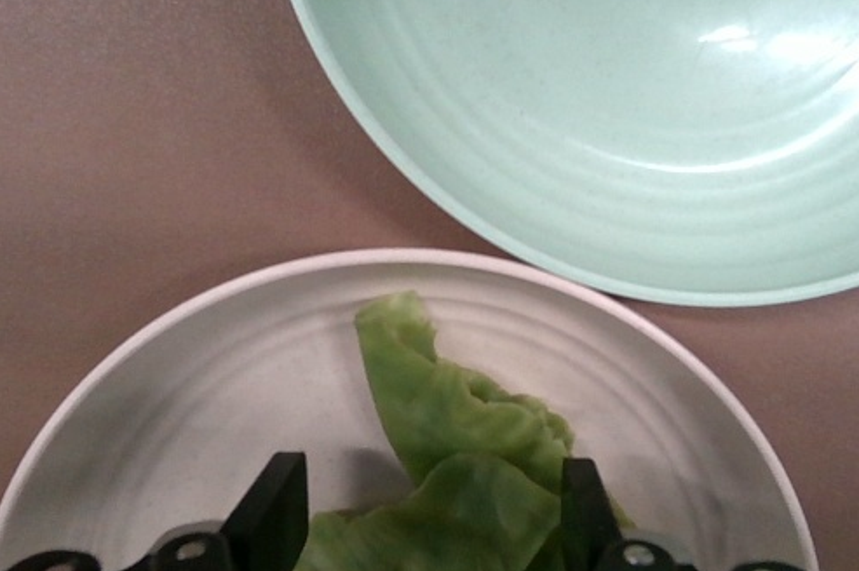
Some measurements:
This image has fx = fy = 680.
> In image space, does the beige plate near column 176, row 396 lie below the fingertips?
no
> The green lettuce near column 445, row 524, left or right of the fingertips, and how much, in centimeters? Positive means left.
-0.3
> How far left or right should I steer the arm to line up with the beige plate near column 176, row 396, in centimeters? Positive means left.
6.1
